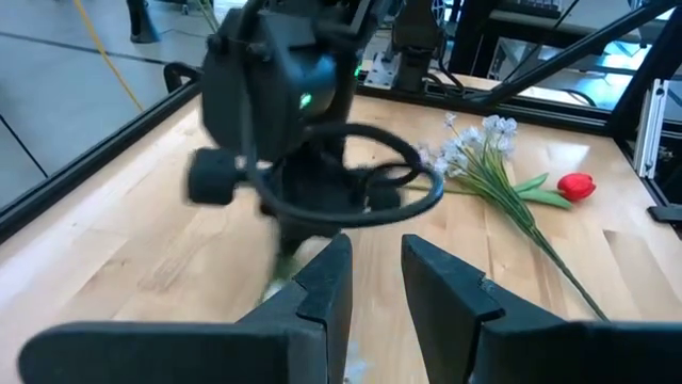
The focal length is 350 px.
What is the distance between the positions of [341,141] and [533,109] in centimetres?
49.8

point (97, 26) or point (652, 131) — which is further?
point (97, 26)

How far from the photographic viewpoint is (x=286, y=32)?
17.4 cm

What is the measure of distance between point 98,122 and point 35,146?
33.8cm

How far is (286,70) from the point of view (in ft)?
0.543

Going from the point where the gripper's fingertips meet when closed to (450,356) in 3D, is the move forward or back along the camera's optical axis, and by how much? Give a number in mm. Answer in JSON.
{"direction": "back", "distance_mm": 39}

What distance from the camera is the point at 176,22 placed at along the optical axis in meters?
3.519

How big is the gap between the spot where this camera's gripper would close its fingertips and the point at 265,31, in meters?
0.123

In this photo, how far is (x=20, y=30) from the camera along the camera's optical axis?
3.064 meters

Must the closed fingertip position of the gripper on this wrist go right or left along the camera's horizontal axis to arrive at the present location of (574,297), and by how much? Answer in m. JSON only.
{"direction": "right", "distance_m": 0.220}

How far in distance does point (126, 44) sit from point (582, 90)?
3537 millimetres

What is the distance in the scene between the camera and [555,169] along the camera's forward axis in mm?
509

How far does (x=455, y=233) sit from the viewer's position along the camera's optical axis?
396 millimetres

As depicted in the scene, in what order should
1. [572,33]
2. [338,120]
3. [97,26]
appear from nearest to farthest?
[338,120], [572,33], [97,26]

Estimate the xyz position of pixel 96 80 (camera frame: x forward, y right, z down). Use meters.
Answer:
(2.470, -1.788, -0.831)

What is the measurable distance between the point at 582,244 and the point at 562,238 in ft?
0.071

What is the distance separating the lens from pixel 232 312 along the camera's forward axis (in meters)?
0.307

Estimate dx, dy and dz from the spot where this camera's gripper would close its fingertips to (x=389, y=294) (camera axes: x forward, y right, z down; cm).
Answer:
(22.0, 3.4, 7.6)

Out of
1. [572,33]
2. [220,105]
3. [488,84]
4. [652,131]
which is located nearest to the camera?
[220,105]

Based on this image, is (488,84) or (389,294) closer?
(389,294)

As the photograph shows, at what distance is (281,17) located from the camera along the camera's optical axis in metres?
0.172

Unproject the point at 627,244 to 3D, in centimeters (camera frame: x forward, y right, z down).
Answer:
(40.0, 33.2, 5.8)

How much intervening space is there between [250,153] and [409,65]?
0.497 meters

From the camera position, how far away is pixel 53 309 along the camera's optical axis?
29.8 cm

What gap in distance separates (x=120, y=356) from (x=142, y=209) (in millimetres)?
414

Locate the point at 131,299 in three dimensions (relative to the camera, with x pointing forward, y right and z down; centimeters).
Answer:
(31.0, -19.2, 9.4)

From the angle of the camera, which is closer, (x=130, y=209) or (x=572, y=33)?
(x=130, y=209)
